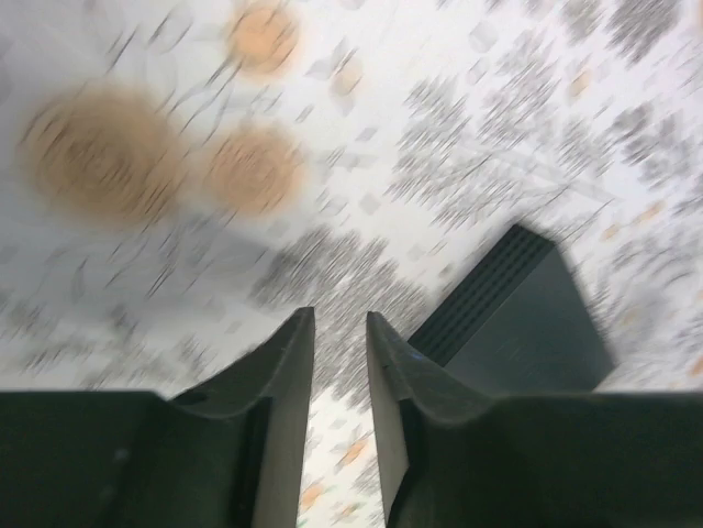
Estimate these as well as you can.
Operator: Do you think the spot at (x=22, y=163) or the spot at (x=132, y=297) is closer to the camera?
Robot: Pretty sure it's the spot at (x=22, y=163).
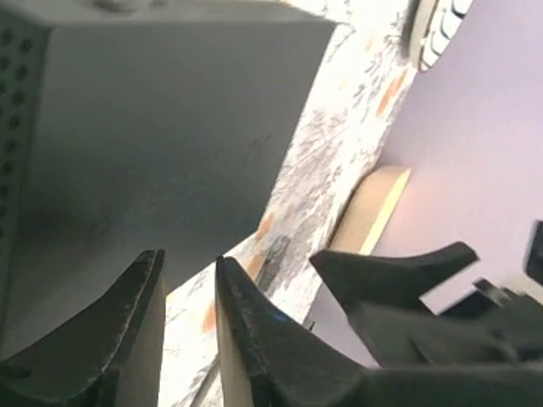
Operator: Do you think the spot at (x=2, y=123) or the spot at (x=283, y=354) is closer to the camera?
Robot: Pretty sure it's the spot at (x=283, y=354).
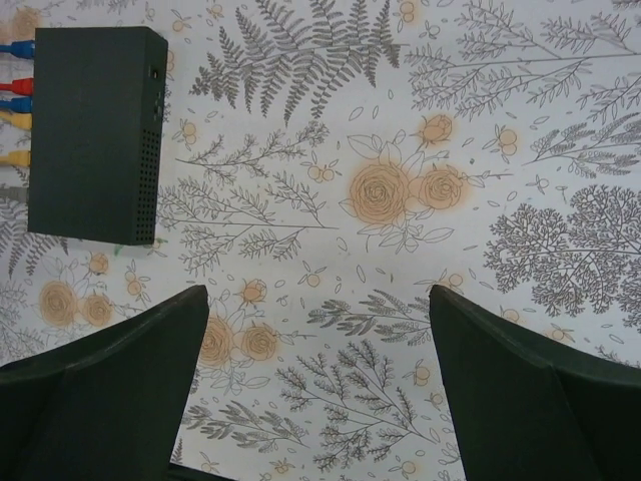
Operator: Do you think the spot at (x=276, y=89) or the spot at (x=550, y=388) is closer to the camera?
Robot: Pretty sure it's the spot at (x=550, y=388).
